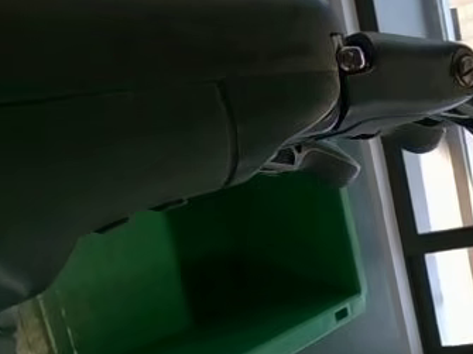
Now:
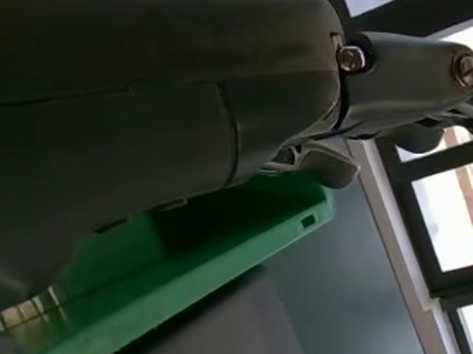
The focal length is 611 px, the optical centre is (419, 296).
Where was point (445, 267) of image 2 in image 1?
[445, 341]
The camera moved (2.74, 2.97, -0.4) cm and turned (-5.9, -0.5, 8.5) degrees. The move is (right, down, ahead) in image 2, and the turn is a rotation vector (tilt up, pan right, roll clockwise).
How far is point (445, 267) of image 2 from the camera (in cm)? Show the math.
Match in image 1: (445, 341)
Lens distortion: small
With the camera's turn undone = (445, 341) rotated by (5.9, 0.5, -8.5) degrees = (452, 274)
Shift in x = 452 - 445 = 7 px, too small to triangulate
Estimated depth ≈ 327.3 cm
